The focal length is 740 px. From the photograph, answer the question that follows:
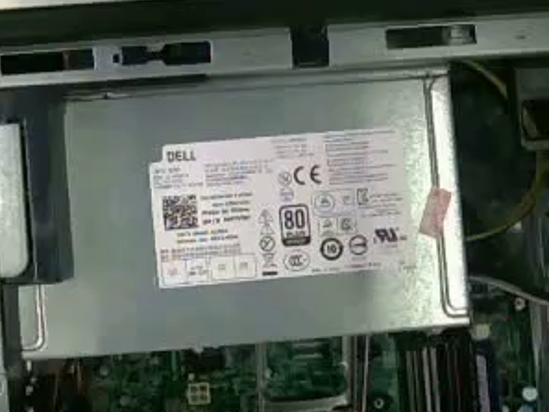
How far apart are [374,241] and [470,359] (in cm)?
16.6

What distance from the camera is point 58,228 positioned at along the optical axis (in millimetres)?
210

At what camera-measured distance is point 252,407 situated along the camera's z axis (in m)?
0.36

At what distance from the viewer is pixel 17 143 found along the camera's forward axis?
0.20m

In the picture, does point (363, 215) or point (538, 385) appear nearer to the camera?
point (363, 215)

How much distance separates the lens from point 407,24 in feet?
0.73

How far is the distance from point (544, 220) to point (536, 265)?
25 mm

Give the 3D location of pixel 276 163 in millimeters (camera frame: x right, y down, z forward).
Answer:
(0, -13, 224)

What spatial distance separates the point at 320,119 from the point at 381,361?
0.18m

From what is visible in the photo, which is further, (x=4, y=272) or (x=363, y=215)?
(x=363, y=215)

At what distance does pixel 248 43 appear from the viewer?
21.4cm

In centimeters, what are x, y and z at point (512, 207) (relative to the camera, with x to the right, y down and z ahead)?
(10.9, 0.1, 35.9)

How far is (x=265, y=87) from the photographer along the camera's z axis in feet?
0.73

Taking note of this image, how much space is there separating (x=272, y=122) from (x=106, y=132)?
0.05 m

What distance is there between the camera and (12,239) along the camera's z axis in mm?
198

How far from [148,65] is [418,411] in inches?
9.42

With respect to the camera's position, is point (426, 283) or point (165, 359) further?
point (165, 359)

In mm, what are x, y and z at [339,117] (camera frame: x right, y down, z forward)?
(19, -27, 227)

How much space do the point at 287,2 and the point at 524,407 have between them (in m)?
0.26

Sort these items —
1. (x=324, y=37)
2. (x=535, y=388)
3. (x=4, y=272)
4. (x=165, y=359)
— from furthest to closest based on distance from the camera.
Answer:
1. (x=535, y=388)
2. (x=165, y=359)
3. (x=324, y=37)
4. (x=4, y=272)

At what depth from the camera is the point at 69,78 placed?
0.20m

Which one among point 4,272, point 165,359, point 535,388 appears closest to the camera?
point 4,272

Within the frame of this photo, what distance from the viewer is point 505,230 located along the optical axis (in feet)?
1.17
